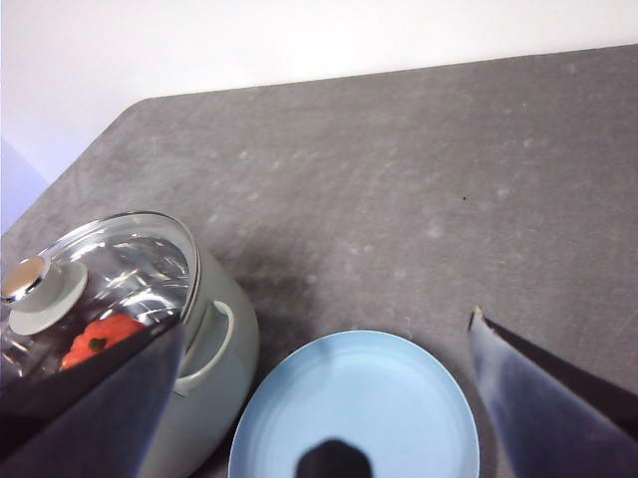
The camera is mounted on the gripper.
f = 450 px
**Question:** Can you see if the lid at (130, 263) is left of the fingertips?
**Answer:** Yes

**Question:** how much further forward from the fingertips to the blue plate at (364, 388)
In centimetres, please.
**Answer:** 20.9

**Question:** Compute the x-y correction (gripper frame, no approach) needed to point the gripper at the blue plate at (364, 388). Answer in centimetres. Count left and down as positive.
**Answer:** [-3.4, 19.8]

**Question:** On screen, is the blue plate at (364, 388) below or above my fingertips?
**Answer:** Below

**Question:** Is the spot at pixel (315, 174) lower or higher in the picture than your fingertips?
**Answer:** Higher

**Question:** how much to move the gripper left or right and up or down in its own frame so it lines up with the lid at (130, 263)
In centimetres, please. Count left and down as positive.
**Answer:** [20.4, 12.2]

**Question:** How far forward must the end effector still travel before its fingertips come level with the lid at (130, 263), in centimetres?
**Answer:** 31.2

